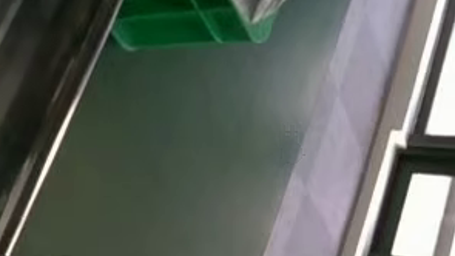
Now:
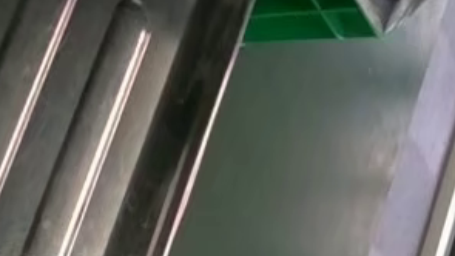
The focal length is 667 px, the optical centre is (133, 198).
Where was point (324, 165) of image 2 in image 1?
[212, 184]
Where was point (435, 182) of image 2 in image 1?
[338, 251]
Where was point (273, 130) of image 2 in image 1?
[161, 140]
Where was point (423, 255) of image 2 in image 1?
out of view
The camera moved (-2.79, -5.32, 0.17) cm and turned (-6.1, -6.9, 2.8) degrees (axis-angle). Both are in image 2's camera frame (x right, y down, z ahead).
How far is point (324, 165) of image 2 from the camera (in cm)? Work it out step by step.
Same point in image 1: (212, 184)
Lens distortion: small
Corrected for the turn = (212, 184) rotated by (6.1, 6.9, -2.8) degrees = (294, 105)
Disparity in y = 105 - 165 = -60 px
Pixels from centre = 105 - 198 = -93 px
Depth = (focal length · move down - pixels from centre · move ahead) / disparity = (667 · (-5.32) - (-93) · 0.17) / (-60) = (-3548.44 - (-15.81)) / (-60) = -3532.63 / (-60) = 58.9 cm
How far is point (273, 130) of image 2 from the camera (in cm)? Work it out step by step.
Same point in image 1: (161, 140)
Lens distortion: small
Corrected for the turn = (161, 140) rotated by (6.1, 6.9, -2.8) degrees = (239, 63)
Disparity in y = 63 - 130 = -67 px
Pixels from centre = 63 - 198 = -135 px
Depth = (focal length · move down - pixels from centre · move ahead) / disparity = (667 · (-5.32) - (-135) · 0.17) / (-67) = (-3548.44 - (-22.95)) / (-67) = -3525.49 / (-67) = 52.6 cm
